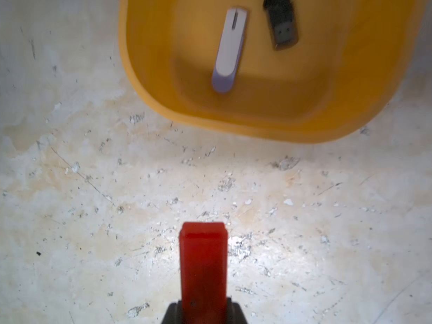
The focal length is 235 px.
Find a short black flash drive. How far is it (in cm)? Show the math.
Position in the image: (280, 17)
Edges: (267, 14), (293, 8)
Span in the image = √((293 − 267)² + (14 − 8)²) = 27 px
Physical span ≈ 1.9 cm
Depth = focal length × physical span ÷ span in the image = 235 × 1.9 ÷ 27 = 16.5 cm
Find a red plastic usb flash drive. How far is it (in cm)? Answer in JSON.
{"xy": [203, 264], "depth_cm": 7.3}
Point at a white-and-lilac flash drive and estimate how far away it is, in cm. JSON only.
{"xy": [229, 47], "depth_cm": 18.3}
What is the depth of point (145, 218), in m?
0.222
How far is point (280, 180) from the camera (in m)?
0.201
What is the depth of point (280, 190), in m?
0.202
